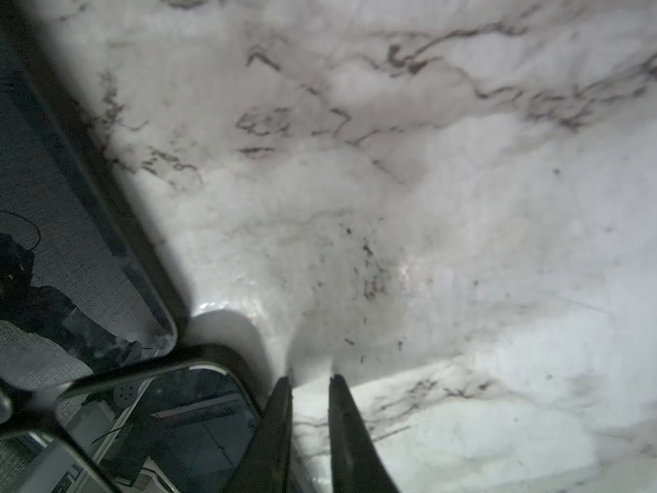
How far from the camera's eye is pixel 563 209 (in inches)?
3.12

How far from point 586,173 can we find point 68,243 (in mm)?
137

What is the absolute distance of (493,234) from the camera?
0.08m

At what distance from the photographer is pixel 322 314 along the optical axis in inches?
3.51

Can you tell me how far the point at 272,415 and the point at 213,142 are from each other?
0.228 ft

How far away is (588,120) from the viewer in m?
0.07

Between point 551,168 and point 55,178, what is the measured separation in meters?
0.12

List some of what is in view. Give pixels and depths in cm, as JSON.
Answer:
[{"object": "phone", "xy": [164, 426], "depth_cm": 9.9}]

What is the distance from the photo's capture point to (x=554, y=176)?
76 millimetres

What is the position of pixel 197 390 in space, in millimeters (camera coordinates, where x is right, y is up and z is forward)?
(-45, -45, 92)

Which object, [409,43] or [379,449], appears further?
[379,449]

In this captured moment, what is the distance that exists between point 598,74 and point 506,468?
130 mm

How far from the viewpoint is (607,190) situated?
7.8 cm

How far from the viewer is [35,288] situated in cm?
7.4

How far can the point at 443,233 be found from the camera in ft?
0.26

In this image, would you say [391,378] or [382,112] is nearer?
[382,112]

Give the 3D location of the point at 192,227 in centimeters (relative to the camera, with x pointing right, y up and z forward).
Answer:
(-4.0, 0.5, 7.7)

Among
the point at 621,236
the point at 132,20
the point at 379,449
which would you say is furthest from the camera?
the point at 379,449
